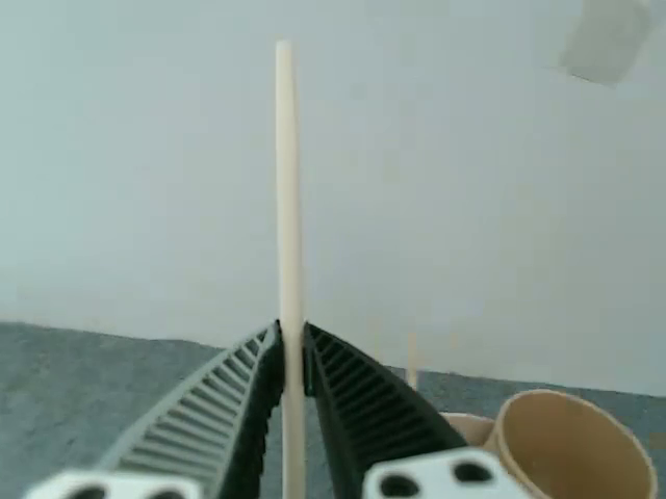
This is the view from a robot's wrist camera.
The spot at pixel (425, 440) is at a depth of 3 in.
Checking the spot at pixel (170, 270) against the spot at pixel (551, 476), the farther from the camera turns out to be the spot at pixel (170, 270).
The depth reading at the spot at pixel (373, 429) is 3 in.
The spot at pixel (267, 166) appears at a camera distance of 15 in.
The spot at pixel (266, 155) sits 15 in from the camera.
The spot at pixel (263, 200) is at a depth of 16 in.
